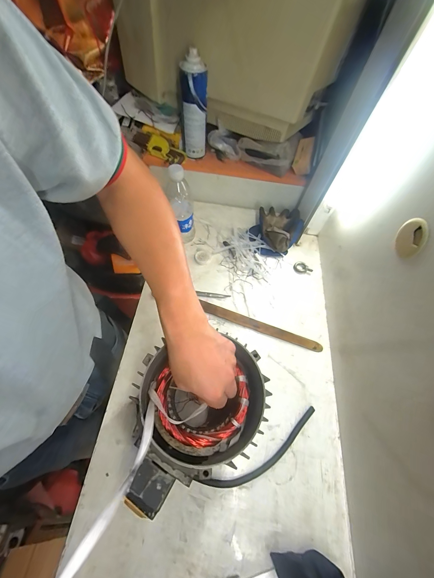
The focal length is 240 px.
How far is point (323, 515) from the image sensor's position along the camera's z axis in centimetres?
41.3

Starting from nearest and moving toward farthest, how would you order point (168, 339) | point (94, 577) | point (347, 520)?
1. point (168, 339)
2. point (94, 577)
3. point (347, 520)

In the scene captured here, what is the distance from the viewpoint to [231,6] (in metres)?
0.458

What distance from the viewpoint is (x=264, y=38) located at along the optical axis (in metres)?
0.475

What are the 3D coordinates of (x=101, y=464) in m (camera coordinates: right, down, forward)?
(-0.209, 0.319, 0.429)

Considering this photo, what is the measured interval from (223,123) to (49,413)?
28.89 inches

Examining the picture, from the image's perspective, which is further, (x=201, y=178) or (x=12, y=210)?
(x=201, y=178)

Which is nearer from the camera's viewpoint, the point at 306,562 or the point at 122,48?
the point at 306,562

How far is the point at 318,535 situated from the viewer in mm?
399

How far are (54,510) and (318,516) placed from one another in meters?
0.920

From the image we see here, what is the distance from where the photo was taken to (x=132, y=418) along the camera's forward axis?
1.518ft

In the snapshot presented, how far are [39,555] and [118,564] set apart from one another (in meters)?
0.504

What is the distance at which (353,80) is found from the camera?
0.511 metres

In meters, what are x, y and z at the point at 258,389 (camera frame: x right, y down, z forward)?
(0.059, 0.144, 0.337)

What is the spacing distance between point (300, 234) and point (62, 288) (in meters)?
0.577

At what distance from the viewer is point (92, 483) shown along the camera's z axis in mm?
413

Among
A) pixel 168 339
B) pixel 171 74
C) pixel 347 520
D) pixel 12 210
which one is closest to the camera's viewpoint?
pixel 12 210

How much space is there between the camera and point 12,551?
0.641m

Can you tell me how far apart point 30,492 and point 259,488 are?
2.971ft

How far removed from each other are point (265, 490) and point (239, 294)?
0.398 metres

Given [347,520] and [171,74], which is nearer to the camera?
[347,520]

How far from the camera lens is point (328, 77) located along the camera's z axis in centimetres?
51.6

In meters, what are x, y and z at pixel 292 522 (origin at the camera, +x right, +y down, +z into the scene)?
(0.131, 0.404, 0.408)
